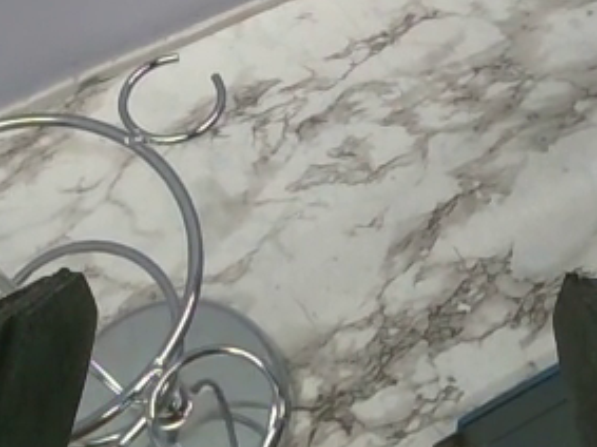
the spot at pixel 49,372 compared to the spot at pixel 319,384, nearer:
The spot at pixel 49,372.
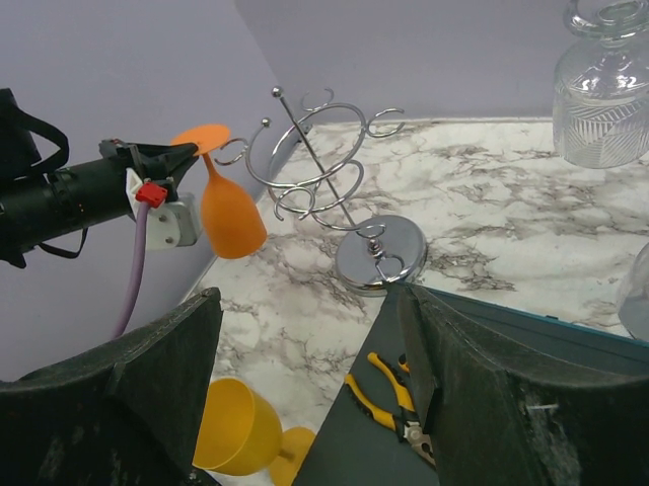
the spot at pixel 446,28 compared to the spot at pixel 219,383, nearer:
The spot at pixel 219,383.
